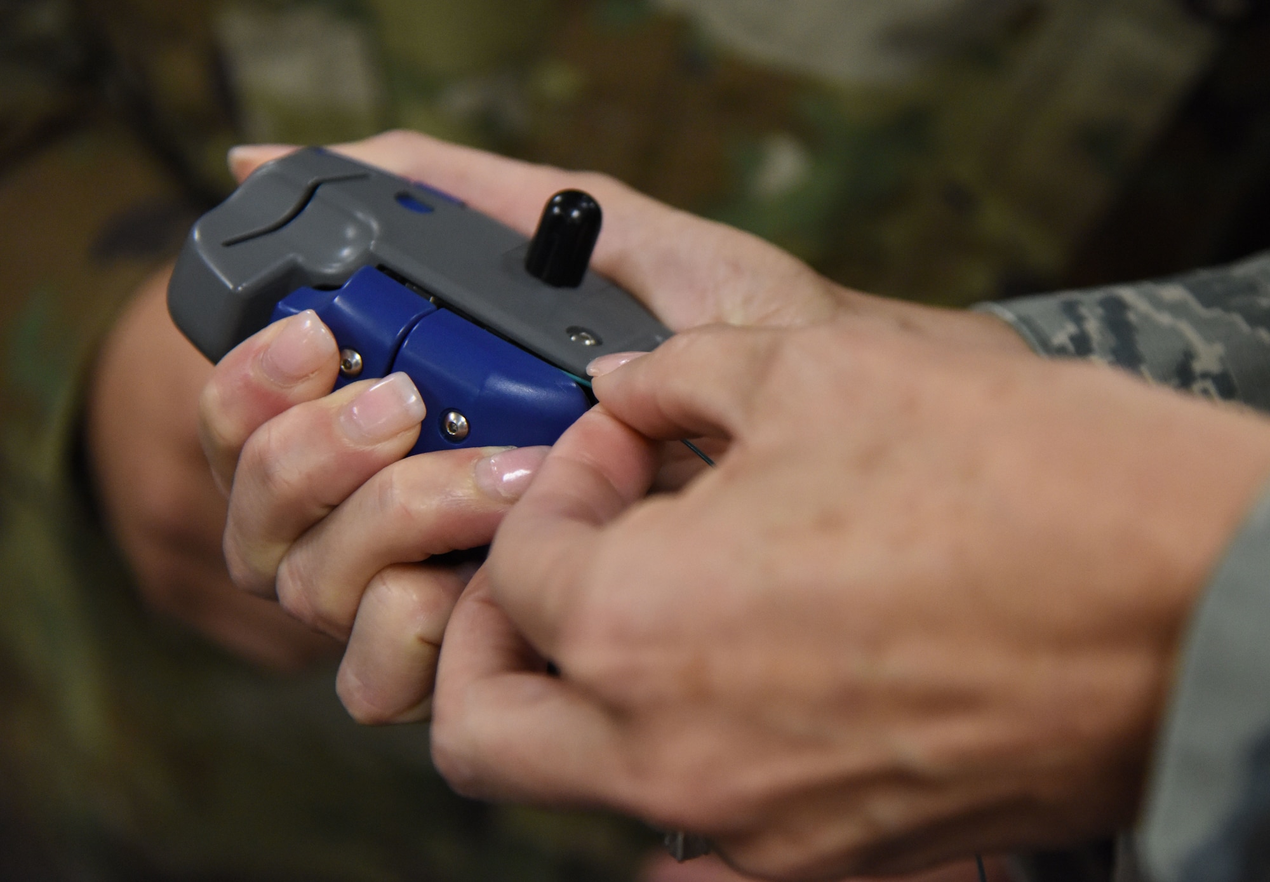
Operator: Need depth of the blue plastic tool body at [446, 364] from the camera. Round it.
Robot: 0.19 m
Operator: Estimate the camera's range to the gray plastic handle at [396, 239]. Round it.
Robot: 0.21 m
